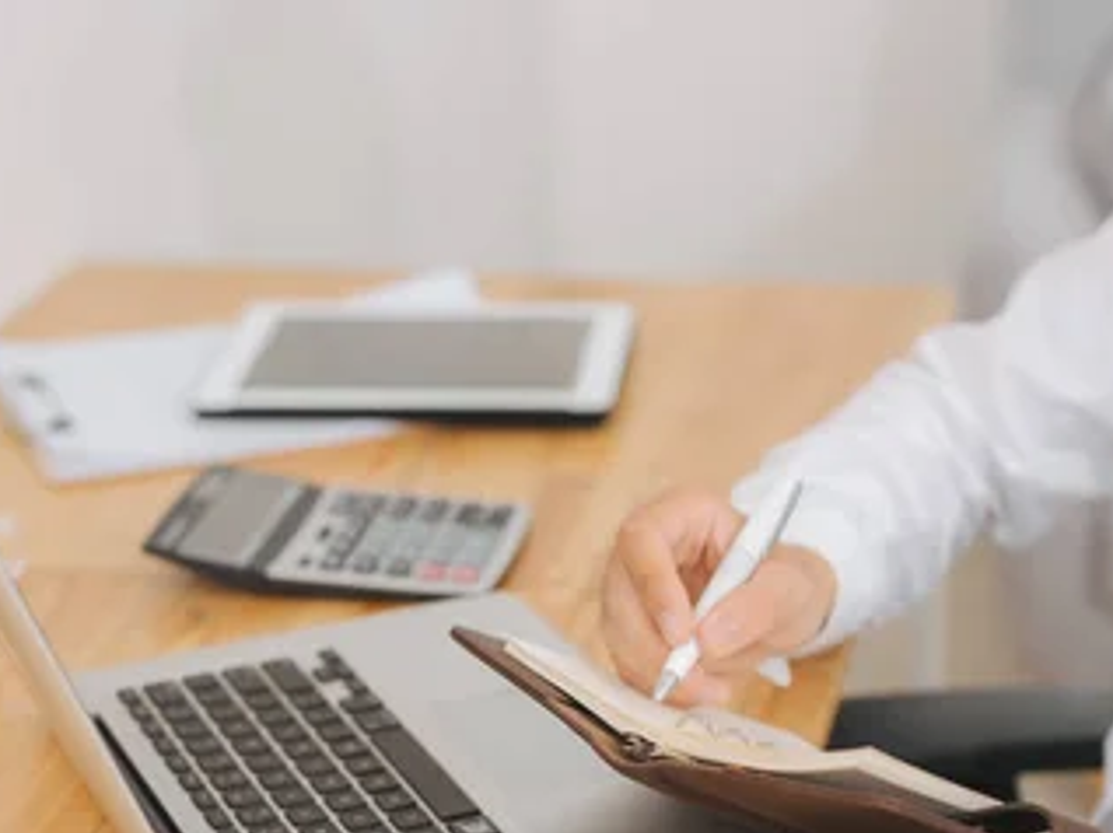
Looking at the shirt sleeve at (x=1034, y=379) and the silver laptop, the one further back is the shirt sleeve.
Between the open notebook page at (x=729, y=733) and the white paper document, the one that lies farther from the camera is the white paper document.
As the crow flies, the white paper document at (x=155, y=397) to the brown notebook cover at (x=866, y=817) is 2 ft.
